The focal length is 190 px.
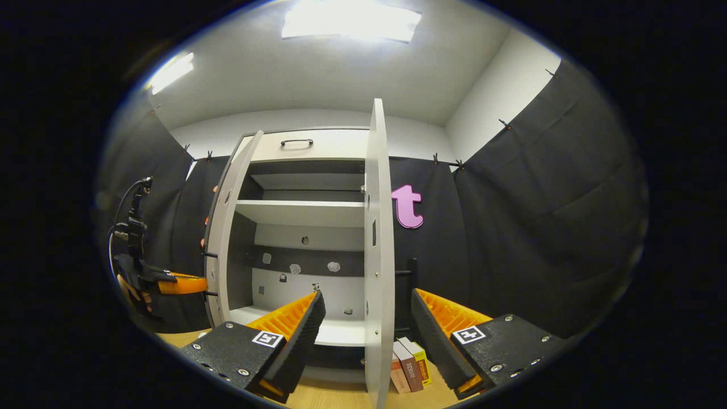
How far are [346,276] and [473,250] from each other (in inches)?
24.82

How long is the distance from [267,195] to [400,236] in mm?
599

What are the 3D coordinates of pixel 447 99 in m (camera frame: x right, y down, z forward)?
(0.921, -1.382, 1.500)

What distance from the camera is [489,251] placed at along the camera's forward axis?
667mm

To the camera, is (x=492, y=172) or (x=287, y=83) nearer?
(x=492, y=172)

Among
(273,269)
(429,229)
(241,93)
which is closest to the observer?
(273,269)

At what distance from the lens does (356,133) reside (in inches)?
17.99

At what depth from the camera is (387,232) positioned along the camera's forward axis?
7.03 inches

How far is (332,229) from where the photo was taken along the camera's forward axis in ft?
2.170

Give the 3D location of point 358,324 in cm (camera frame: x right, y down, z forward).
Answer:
(-2.2, 44.1, 49.7)

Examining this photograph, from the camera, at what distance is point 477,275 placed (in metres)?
0.686

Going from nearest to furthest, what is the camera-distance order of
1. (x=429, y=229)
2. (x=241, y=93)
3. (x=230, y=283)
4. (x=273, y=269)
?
(x=230, y=283) < (x=273, y=269) < (x=429, y=229) < (x=241, y=93)

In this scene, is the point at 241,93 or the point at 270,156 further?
the point at 241,93

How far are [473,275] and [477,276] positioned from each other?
26mm

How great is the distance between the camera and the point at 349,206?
0.437 m

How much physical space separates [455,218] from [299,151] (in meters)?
0.790

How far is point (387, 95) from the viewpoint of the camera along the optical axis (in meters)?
1.563

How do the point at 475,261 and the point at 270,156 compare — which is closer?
the point at 270,156

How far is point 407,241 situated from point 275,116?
201.0 centimetres

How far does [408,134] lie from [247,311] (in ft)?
6.814

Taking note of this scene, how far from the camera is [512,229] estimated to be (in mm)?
569

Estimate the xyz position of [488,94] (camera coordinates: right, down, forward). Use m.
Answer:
(1.094, -1.151, 0.997)

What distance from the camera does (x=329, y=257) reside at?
0.626 m
